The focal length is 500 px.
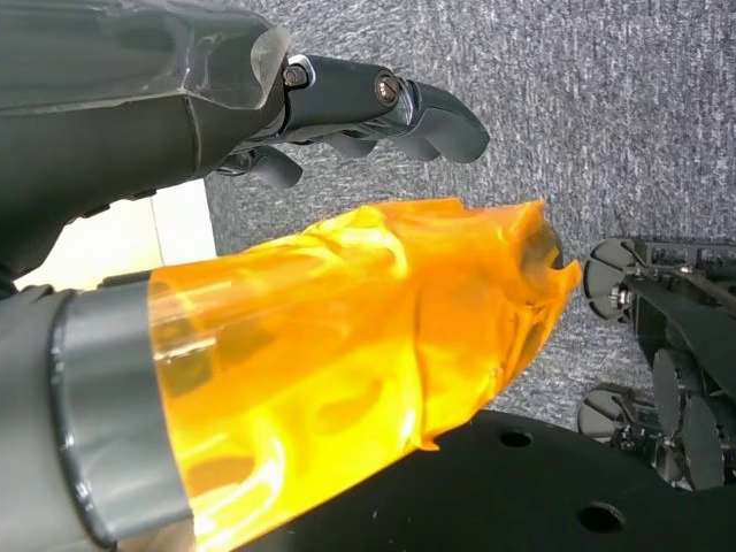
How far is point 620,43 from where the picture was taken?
1.799ft

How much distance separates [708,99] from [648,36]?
0.301ft

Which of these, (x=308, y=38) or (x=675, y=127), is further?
(x=308, y=38)

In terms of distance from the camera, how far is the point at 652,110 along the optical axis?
0.54 metres

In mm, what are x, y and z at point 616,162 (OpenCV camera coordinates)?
(283, -129, 576)

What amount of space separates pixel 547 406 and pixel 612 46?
460 mm

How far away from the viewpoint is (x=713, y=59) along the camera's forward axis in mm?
500

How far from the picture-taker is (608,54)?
0.56m

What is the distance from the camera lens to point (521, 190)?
65.9 cm

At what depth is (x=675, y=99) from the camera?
20.74 inches

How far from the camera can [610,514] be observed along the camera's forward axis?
112mm

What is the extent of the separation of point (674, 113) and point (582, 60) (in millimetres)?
117

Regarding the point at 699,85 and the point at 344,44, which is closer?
the point at 699,85

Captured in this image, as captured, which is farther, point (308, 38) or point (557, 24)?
point (308, 38)

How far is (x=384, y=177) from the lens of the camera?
31.15 inches

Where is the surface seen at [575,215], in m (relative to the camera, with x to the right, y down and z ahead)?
(0.255, -0.074, 0.621)

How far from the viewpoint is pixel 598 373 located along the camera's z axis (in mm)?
645

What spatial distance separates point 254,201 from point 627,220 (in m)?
0.69

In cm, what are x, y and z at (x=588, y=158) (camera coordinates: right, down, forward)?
(26.0, -13.9, 59.7)

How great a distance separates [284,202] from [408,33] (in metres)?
0.39

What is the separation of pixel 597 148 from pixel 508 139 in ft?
0.36
